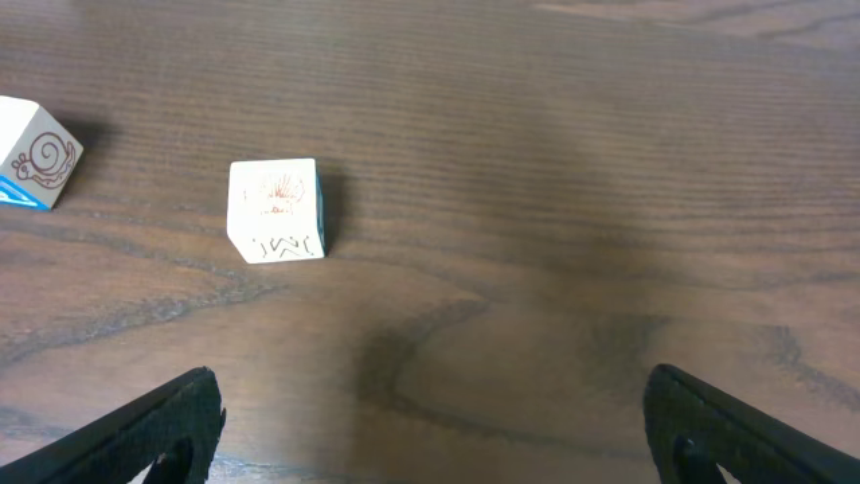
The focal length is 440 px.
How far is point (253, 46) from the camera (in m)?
0.22
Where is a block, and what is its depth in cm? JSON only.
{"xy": [40, 149], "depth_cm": 16.0}
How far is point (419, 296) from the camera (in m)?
0.17
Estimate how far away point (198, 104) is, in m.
0.20
